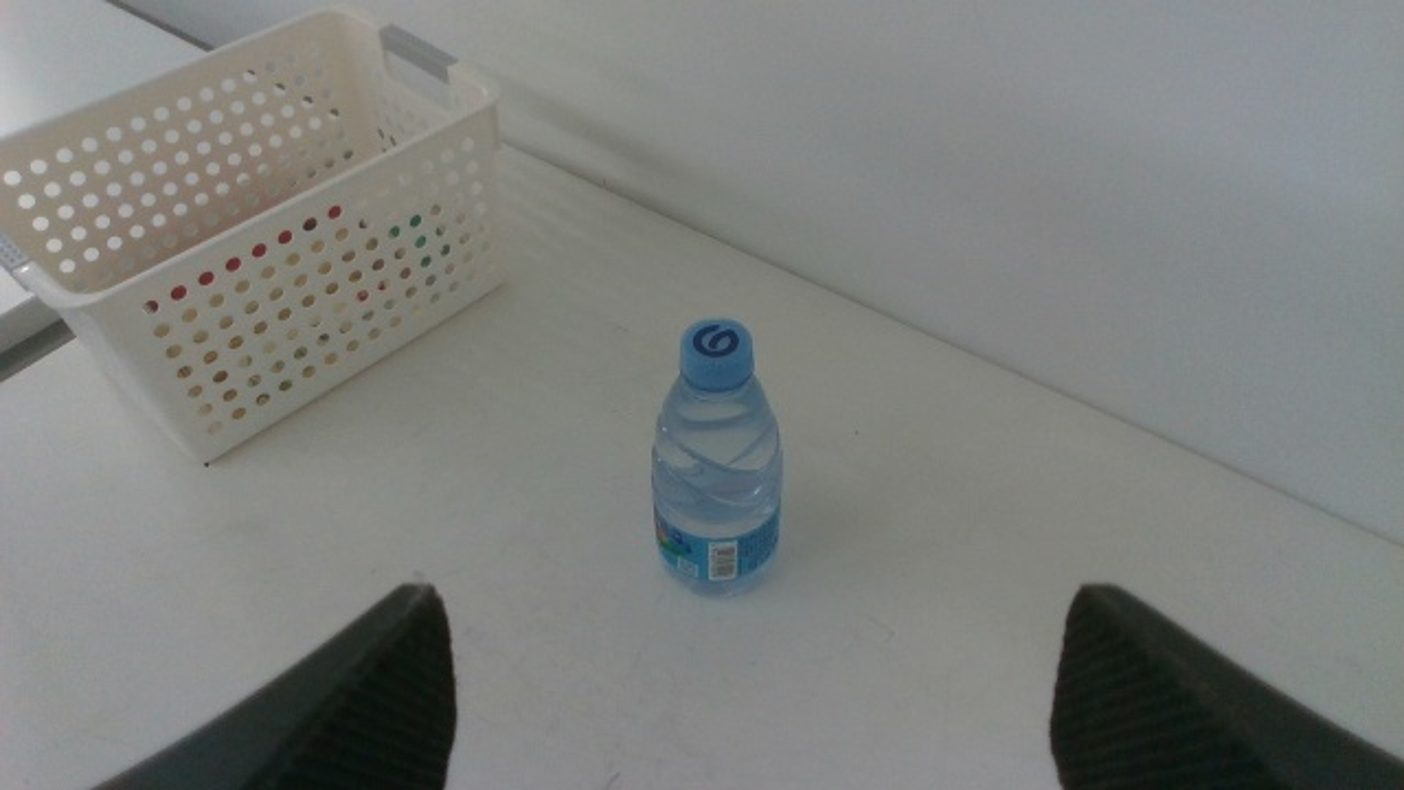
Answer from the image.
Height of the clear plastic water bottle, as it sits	6.6 in
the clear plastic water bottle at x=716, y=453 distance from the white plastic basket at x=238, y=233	10.6 in
